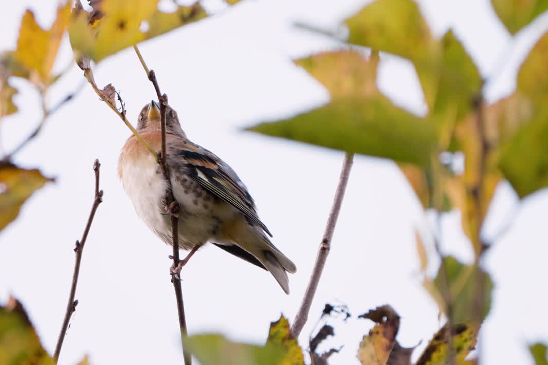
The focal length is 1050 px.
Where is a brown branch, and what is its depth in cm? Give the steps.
Location: (77, 263)
Opposite edges: (55, 362), (99, 161)
Apparent size = √((99 - 55)² + (362 - 161)²) = 206 px
Physical size ≈ 13.2 cm
Depth = focal length · physical size / apparent size = 1050 · 13.2 / 206 = 67.3 cm
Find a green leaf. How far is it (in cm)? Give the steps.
Location: (355, 114)
Opposite edges: (296, 62), (435, 146)
Apparent size = √((435 - 296)² + (146 - 62)²) = 162 px
Physical size ≈ 7.3 cm
Depth = focal length · physical size / apparent size = 1050 · 7.3 / 162 = 47.3 cm
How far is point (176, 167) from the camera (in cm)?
104.1
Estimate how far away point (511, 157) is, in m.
0.475
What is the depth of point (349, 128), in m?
0.470
